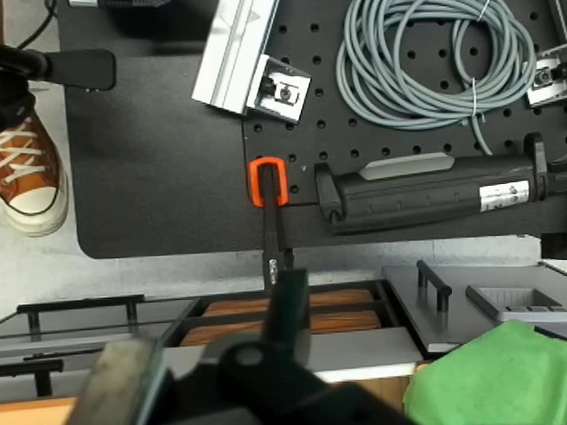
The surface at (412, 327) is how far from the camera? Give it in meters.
I'd say 0.793 meters.

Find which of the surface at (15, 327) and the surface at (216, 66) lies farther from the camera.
I'd go with the surface at (15, 327).

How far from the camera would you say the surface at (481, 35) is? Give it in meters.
It's about 0.565 meters away.

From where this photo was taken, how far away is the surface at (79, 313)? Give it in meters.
Close to 1.183 meters.

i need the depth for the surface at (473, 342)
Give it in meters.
The surface at (473, 342) sits about 0.663 meters away.

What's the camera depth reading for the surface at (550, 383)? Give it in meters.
I'd estimate 0.644 meters.

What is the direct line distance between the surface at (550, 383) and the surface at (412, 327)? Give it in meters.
~0.194 meters

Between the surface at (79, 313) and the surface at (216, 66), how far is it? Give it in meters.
Roughly 0.760 meters.

